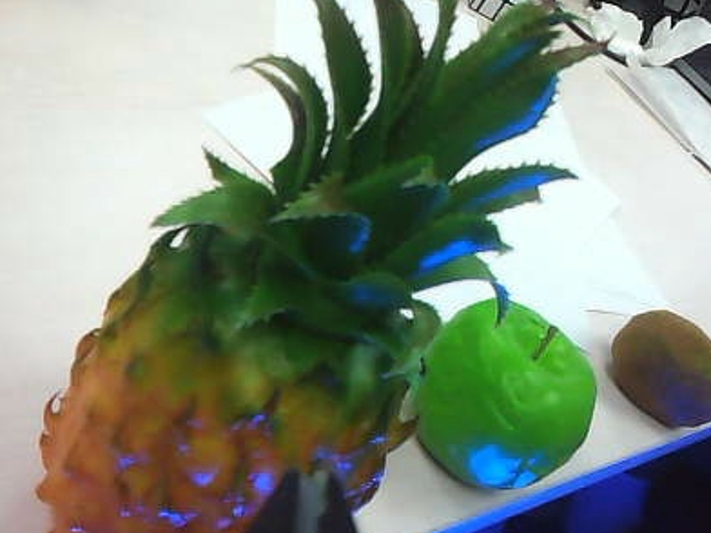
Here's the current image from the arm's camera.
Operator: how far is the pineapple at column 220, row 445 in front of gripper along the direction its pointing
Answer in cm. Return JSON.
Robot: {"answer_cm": 8.3}
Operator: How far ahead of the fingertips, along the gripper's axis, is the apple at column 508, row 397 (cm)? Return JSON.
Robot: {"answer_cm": 18.1}
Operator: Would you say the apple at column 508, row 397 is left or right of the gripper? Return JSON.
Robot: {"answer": "right"}
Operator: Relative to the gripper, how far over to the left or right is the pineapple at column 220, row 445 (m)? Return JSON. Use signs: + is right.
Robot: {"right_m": -0.035}
